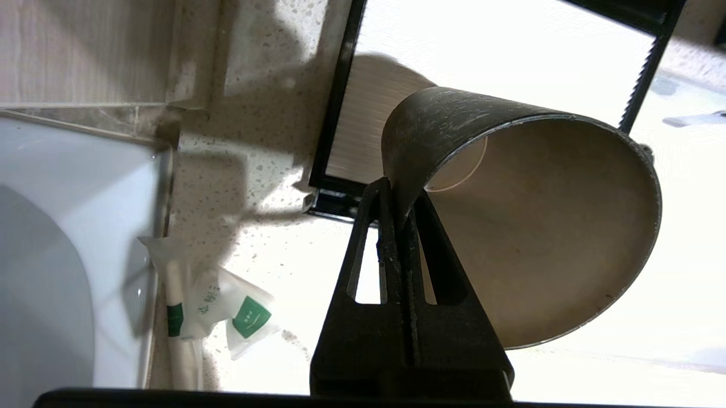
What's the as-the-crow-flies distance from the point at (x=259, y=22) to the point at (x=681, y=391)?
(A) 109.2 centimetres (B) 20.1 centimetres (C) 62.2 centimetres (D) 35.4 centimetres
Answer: C
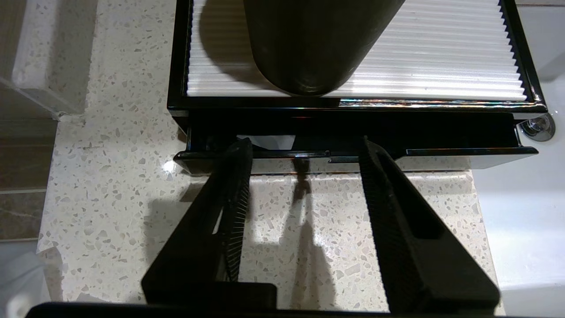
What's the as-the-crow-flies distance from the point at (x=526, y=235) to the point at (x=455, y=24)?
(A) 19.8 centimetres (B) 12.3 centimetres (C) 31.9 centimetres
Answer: C
